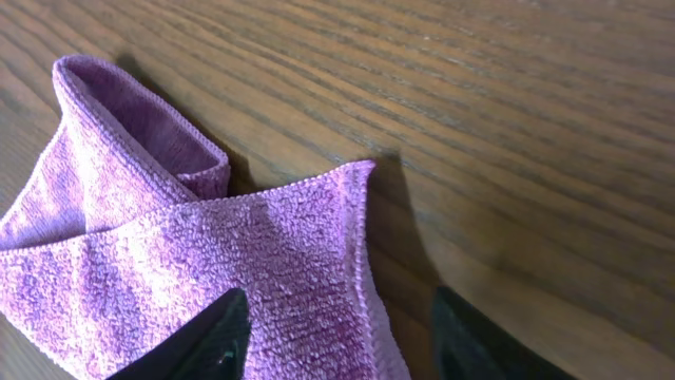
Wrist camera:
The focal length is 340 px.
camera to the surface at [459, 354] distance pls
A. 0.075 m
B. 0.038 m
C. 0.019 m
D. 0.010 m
A.
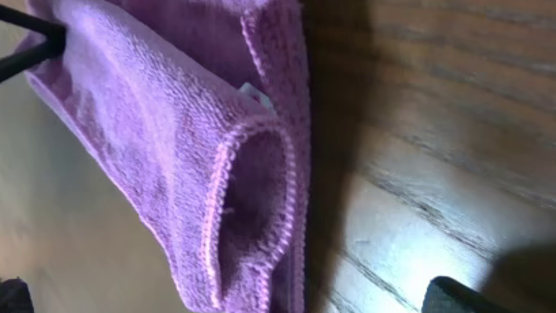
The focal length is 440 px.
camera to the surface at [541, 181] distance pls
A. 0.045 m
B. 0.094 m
B.
